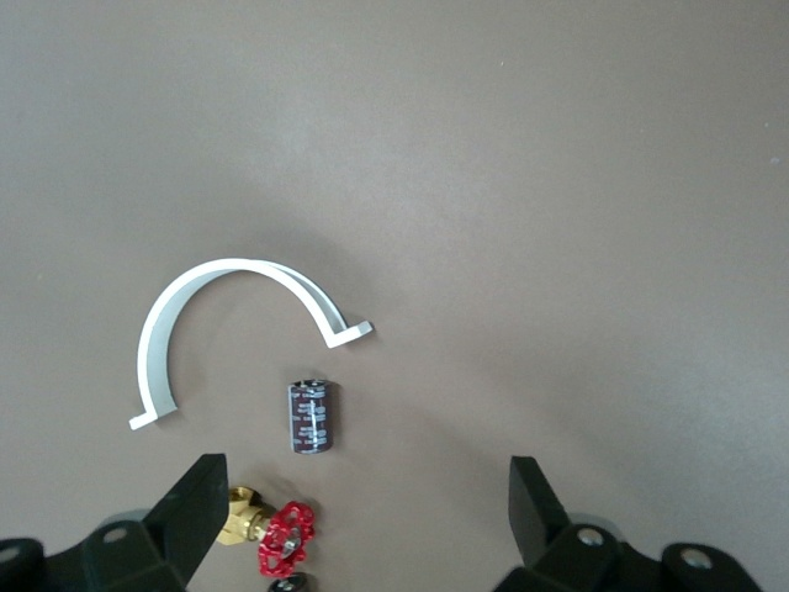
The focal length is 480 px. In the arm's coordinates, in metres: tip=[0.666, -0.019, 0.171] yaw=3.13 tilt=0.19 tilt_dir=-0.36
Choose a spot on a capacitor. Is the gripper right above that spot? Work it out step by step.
Capacitor: at (308, 395)
Going straight down, the gripper lands at: (430, 383)
Error right in the picture ≈ -0.081 m
Error up in the picture ≈ -0.005 m
Picture right, in the arm's axes = (cos(yaw), sin(yaw)) = (cos(3.13), sin(3.13)) = (-1.000, 0.012)
Picture up, in the arm's axes = (-sin(yaw), cos(yaw)) = (-0.012, -1.000)
Move = error right * picture right + error up * picture up = -0.081 * (-1.000, 0.012) + (-0.005) * (-0.012, -1.000) = (0.081, 0.004) m
Goal = tip + move = (0.666, -0.019) + (0.081, 0.004) = (0.747, -0.015) m
Distance to move = sqrt(0.081^2 + 0.004^2) = 0.081 m
Lined up (within 0.02 m)? 0.081 >= 0.02, so no
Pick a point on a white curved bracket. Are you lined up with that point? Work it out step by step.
White curved bracket: at (157, 329)
Going straight down, the gripper lands at: (430, 383)
Error right in the picture ≈ -0.202 m
Error up in the picture ≈ 0.041 m
Picture right, in the arm's axes = (cos(yaw), sin(yaw)) = (cos(3.13), sin(3.13)) = (-1.000, 0.012)
Picture up, in the arm's axes = (-sin(yaw), cos(yaw)) = (-0.012, -1.000)
Move = error right * picture right + error up * picture up = -0.202 * (-1.000, 0.012) + 0.041 * (-0.012, -1.000) = (0.202, -0.043) m
Goal = tip + move = (0.666, -0.019) + (0.202, -0.043) = (0.868, -0.062) m
Distance to move = sqrt(0.202^2 + (-0.043)^2) = 0.207 m
Lined up (within 0.02 m)? 0.207 >= 0.02, so no
